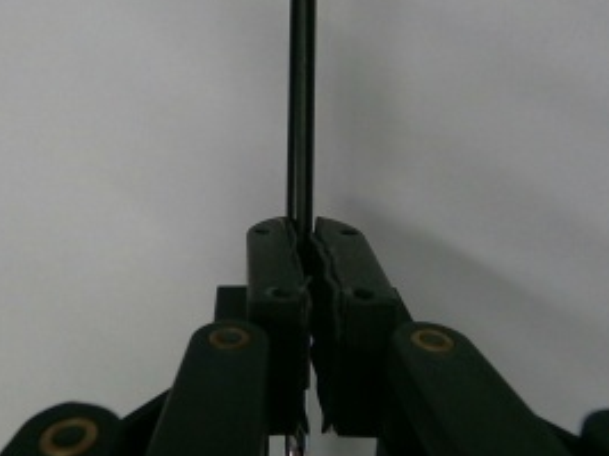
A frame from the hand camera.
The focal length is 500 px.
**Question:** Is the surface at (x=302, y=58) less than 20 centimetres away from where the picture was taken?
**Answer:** Yep.

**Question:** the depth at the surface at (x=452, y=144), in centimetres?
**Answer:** About 13.0 centimetres.

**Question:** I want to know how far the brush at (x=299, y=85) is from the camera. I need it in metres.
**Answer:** About 0.091 metres.

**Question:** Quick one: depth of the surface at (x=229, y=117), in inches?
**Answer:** About 5.3 inches.

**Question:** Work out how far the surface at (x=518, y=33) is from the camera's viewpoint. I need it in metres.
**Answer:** About 0.133 metres.

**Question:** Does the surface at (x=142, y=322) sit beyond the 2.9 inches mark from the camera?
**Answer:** Yep.

